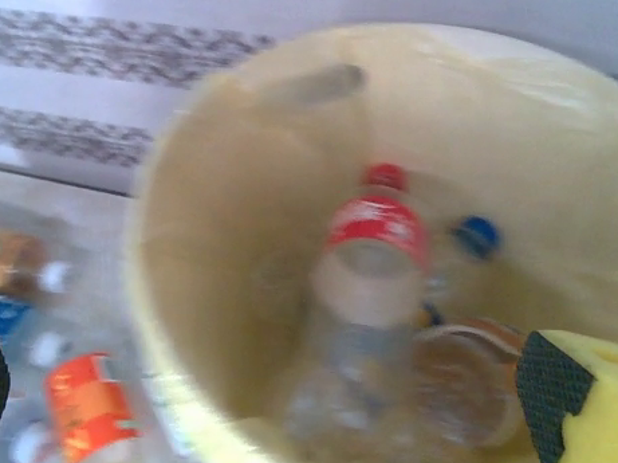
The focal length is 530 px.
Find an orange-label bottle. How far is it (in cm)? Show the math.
Position in the image: (89, 401)
Endpoints: (70, 361), (102, 447)
Size in pixels = √((102 - 70)² + (447 - 361)²) = 92 px
True size ≈ 7.4 cm
Depth = focal length · true size / size in pixels = 530 · 7.4 / 92 = 42.6 cm
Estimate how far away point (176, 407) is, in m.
0.18
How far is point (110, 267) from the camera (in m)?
0.57
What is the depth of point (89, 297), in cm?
54.5
